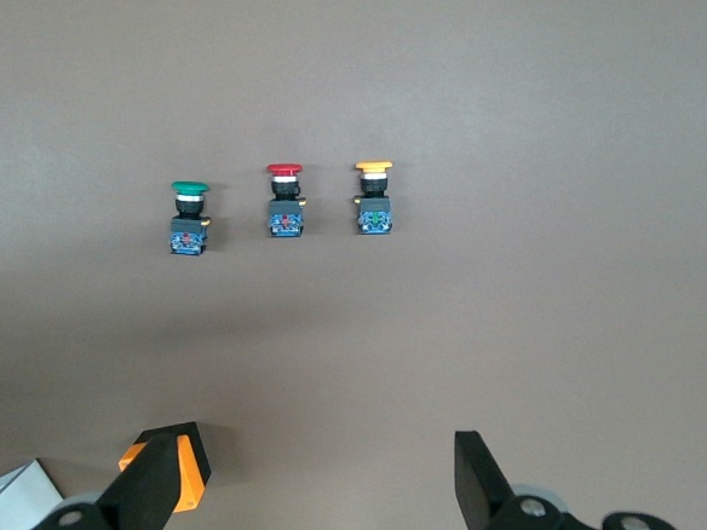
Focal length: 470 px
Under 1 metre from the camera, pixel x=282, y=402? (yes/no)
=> yes
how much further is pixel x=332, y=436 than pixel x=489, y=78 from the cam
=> 0.081 metres
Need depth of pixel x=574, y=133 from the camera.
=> 0.519 metres
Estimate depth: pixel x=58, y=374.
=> 0.561 metres
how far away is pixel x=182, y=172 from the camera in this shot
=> 0.518 metres
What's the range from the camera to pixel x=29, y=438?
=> 0.577 metres
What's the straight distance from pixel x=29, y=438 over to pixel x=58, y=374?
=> 0.099 metres
